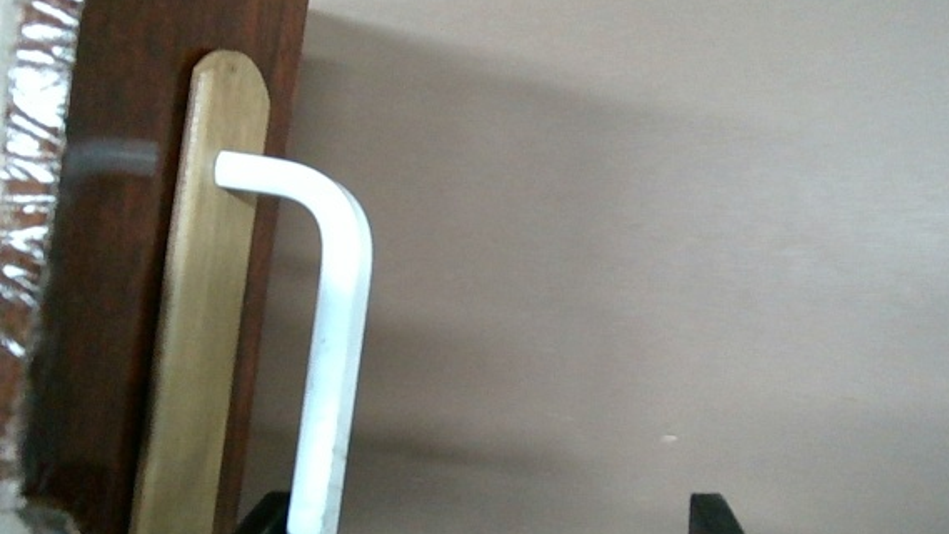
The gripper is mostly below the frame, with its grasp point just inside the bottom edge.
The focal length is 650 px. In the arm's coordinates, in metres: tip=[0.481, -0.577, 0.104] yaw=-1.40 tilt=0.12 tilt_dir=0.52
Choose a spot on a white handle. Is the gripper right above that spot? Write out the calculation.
White handle: pixel (336, 209)
Where the gripper would land: (527, 434)
Gap right in the picture ≈ -0.027 m
Gap up in the picture ≈ 0.077 m
Picture right, in the arm's axes = (cos(yaw), sin(yaw)) = (cos(-1.40), sin(-1.40)) = (0.170, -0.985)
Picture up, in the arm's axes = (-sin(yaw), cos(yaw)) = (0.985, 0.170)
Move = gap right × picture right + gap up × picture up = -0.027 × (0.170, -0.985) + 0.077 × (0.985, 0.170) = (0.071, 0.040) m
Goal = tip + move = (0.481, -0.577) + (0.071, 0.040) = (0.552, -0.537) m
Distance to move = √(0.071² + 0.040²) = 0.081 m
Lined up (within 0.02 m)? 0.081 ≥ 0.02, so no
